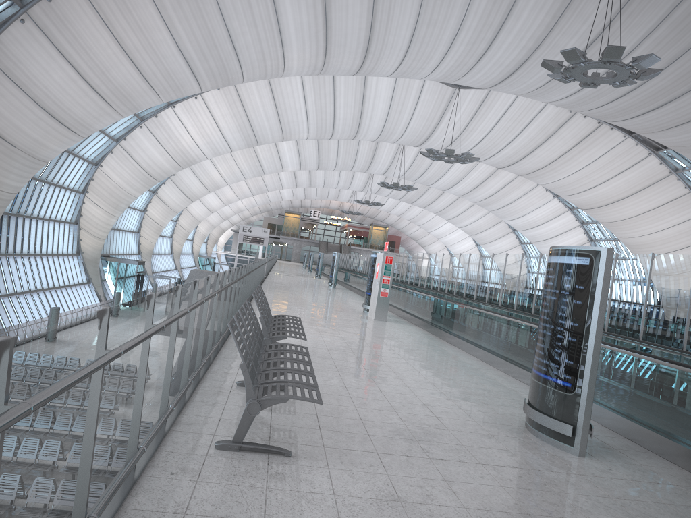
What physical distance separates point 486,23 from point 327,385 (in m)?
23.2

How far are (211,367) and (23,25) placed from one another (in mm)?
21079

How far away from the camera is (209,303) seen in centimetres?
703

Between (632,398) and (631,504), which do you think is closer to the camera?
(631,504)

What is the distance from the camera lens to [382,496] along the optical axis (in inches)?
148

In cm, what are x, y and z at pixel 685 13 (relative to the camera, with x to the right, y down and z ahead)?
(1377, -997, 2426)

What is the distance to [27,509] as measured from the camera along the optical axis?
210 centimetres

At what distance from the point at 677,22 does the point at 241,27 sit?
18115mm

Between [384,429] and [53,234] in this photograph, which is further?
[53,234]

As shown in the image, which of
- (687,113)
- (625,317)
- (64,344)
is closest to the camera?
(64,344)

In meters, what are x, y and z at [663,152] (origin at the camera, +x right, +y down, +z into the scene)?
(22.45, -7.50, 42.22)

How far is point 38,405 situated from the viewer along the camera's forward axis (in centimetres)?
176

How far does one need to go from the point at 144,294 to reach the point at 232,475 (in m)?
48.5

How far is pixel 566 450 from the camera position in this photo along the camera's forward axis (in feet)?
17.8

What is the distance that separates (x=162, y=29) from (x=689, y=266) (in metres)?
22.2

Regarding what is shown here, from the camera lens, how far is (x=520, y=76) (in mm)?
30137

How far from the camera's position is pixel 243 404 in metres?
5.48

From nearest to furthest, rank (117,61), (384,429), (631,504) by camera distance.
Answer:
(631,504) < (384,429) < (117,61)

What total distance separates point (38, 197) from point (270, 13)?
63.7ft

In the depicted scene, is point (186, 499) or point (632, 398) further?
point (632, 398)

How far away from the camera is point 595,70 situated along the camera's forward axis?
2824cm

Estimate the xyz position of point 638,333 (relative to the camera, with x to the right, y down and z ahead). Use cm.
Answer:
(443, 113, 904)

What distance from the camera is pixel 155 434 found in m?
3.93
